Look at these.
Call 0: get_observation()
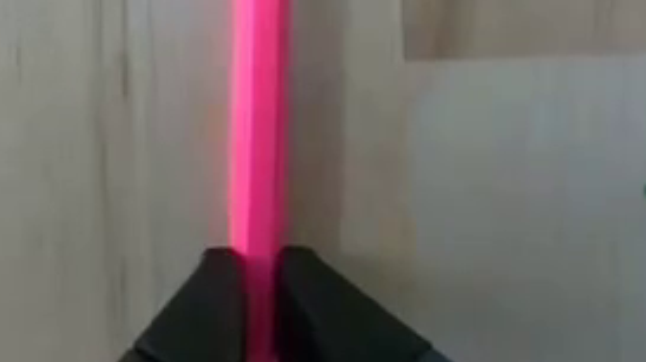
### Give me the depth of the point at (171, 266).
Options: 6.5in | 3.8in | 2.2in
3.8in

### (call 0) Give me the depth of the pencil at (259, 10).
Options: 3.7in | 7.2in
3.7in

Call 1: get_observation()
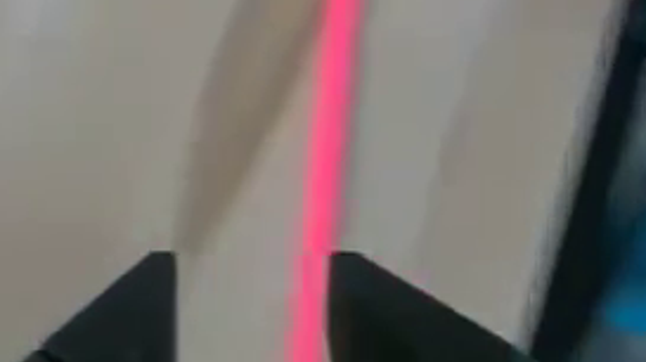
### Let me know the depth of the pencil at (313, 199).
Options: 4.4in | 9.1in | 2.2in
9.1in

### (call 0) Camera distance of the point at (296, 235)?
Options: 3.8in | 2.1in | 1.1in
3.8in

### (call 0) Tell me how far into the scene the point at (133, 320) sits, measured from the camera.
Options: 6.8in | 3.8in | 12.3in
3.8in

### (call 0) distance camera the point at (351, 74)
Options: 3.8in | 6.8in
3.8in

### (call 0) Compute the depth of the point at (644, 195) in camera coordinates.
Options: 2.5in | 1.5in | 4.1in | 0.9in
4.1in

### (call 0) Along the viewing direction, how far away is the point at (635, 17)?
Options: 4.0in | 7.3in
4.0in

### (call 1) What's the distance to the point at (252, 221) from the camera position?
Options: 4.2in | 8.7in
8.7in

